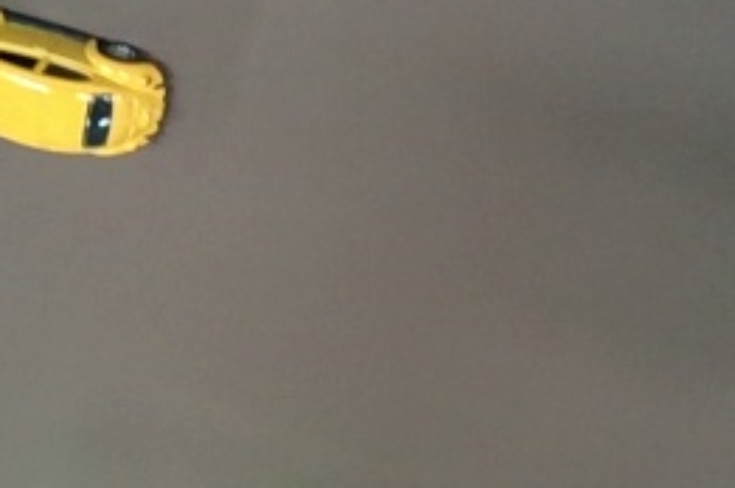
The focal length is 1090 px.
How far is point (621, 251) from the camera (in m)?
0.47
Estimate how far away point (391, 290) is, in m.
0.49
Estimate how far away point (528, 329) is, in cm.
49.3
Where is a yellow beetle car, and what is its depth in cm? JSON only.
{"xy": [40, 79], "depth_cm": 43.6}
